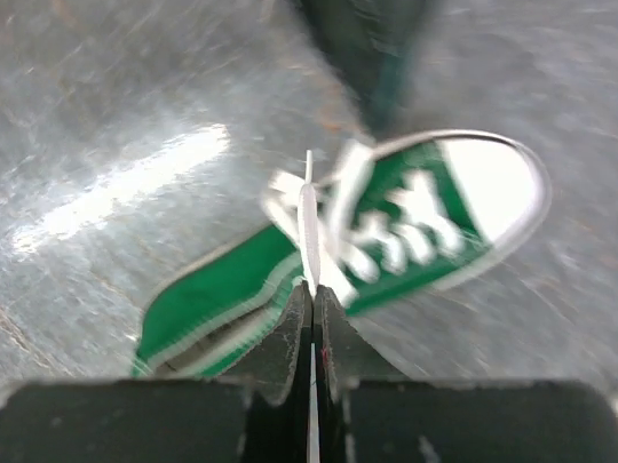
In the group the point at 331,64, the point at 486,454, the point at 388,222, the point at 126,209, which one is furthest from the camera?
the point at 126,209

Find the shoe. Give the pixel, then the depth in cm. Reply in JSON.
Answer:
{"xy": [414, 236], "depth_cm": 23.7}

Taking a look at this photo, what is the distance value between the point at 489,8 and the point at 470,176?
0.131 metres

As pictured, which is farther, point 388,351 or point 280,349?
point 388,351

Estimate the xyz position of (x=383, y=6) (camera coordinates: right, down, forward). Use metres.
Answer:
(0.029, -0.087, 0.172)

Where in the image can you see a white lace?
[308, 229]

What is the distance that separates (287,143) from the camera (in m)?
0.290

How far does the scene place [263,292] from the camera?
0.780ft

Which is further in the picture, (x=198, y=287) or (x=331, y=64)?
(x=198, y=287)

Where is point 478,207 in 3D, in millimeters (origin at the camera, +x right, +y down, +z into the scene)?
(97, -14, 253)

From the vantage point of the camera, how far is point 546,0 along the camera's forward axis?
0.991 ft

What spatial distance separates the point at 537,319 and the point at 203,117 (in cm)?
26.1

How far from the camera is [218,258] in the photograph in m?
0.257

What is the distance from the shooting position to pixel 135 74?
28.5 cm

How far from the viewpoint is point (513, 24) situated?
30.1 cm

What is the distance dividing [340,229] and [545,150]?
6.74 inches

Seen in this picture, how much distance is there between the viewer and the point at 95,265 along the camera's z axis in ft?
0.925

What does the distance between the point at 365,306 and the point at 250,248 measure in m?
0.074

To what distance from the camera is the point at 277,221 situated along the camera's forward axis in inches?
9.55
